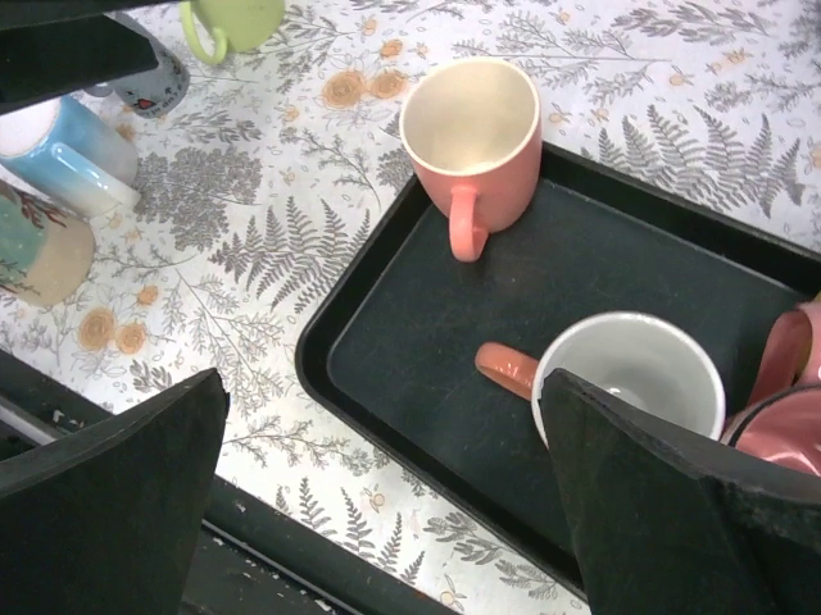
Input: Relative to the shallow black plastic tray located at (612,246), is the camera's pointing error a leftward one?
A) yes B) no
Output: A) yes
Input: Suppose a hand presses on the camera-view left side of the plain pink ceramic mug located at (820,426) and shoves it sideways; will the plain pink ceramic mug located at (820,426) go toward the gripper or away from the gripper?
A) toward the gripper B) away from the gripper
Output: B) away from the gripper
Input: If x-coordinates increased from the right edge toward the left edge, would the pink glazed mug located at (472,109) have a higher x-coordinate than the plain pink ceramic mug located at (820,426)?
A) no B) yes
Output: B) yes
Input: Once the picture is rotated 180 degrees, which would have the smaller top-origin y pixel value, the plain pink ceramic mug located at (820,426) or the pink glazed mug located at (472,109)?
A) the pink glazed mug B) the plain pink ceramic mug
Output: B) the plain pink ceramic mug
